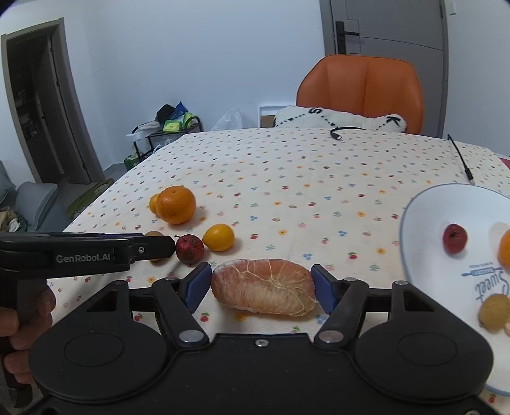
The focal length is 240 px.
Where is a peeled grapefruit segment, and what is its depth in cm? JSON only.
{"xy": [265, 287], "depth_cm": 12.5}
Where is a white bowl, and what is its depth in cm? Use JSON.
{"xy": [424, 255], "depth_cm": 15.1}
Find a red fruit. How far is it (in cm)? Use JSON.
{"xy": [455, 238], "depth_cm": 14.6}
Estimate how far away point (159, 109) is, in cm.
172.8
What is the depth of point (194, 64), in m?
1.544
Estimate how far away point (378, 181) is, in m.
0.269
